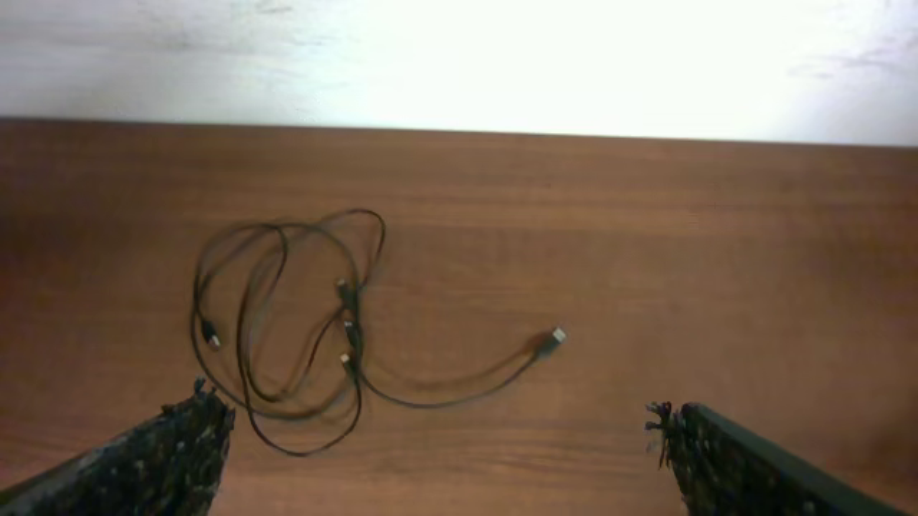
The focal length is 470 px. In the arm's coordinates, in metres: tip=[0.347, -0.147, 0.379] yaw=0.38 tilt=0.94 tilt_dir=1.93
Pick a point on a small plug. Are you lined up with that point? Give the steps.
Small plug: at (555, 337)
Where the gripper would land, going straight down: (447, 483)
Gap right in the image: about 0.113 m
Gap up in the image: about 0.142 m
Image right, in the arm's axes = (cos(yaw), sin(yaw)) = (cos(0.38), sin(0.38)) = (0.929, 0.371)
Image up, in the arm's axes = (-sin(yaw), cos(yaw)) = (-0.371, 0.929)
Move = gap right * image right + gap up * image up = 0.113 * (0.929, 0.371) + 0.142 * (-0.371, 0.929) = (0.052, 0.174) m
New position = tip + move = (0.347, -0.147) + (0.052, 0.174) = (0.399, 0.027) m
Length of the move = sqrt(0.052^2 + 0.174^2) = 0.182 m
Lined up (within 0.02 m)? 0.182 >= 0.02, so no
